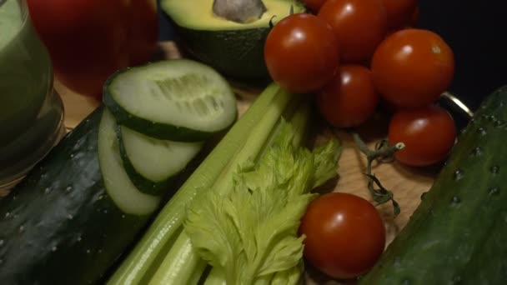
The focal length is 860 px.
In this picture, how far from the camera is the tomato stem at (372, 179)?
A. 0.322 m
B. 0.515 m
A.
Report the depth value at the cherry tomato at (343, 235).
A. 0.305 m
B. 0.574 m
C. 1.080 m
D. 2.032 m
A.
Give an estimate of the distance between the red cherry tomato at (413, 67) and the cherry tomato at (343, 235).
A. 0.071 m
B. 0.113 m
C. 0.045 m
A.
